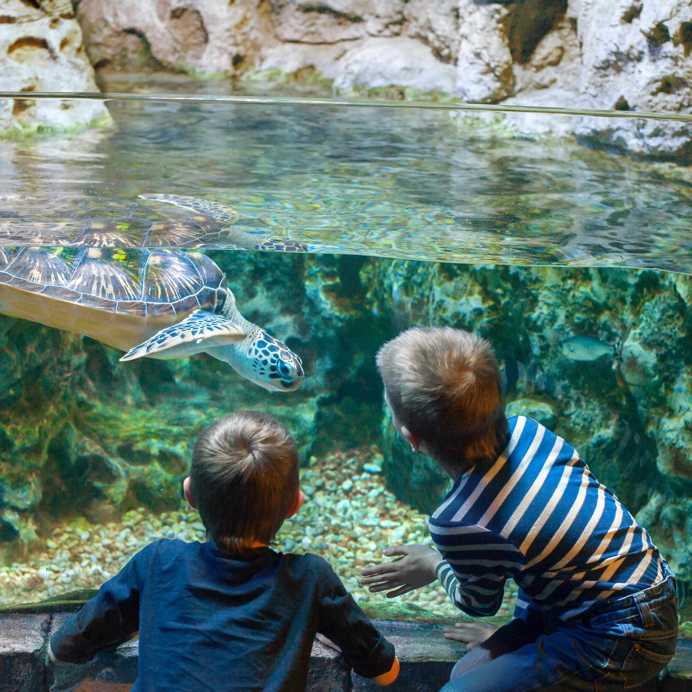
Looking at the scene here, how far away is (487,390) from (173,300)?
6.25ft

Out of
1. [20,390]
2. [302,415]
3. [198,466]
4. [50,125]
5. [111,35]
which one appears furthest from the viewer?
[111,35]

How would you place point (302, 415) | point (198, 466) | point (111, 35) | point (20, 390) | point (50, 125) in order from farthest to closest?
1. point (111, 35)
2. point (50, 125)
3. point (302, 415)
4. point (20, 390)
5. point (198, 466)

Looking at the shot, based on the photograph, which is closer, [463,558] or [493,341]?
[463,558]

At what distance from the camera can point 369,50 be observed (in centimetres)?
840

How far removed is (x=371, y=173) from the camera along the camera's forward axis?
299 cm

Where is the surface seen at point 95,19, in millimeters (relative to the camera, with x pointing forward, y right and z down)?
(8852, -4058, -5276)

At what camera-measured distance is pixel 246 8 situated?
9.14 metres

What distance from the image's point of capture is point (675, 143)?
3555mm

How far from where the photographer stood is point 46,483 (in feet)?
8.16

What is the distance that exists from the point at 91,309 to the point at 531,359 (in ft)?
6.77

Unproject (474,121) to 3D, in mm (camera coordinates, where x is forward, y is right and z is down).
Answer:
(5078, 1192, -2081)

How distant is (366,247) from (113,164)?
1689 millimetres

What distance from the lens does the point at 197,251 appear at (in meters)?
2.86

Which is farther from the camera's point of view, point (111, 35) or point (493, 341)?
point (111, 35)

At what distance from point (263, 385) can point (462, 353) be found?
155cm

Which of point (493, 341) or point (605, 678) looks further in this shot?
point (493, 341)

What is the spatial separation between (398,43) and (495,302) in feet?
24.8

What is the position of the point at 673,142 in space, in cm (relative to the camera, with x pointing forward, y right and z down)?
(349, 209, -130)

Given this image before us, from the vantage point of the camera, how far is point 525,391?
2600mm

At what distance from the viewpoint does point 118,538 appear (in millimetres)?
2369

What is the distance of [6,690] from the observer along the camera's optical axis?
6.12 feet

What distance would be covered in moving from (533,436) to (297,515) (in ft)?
4.62
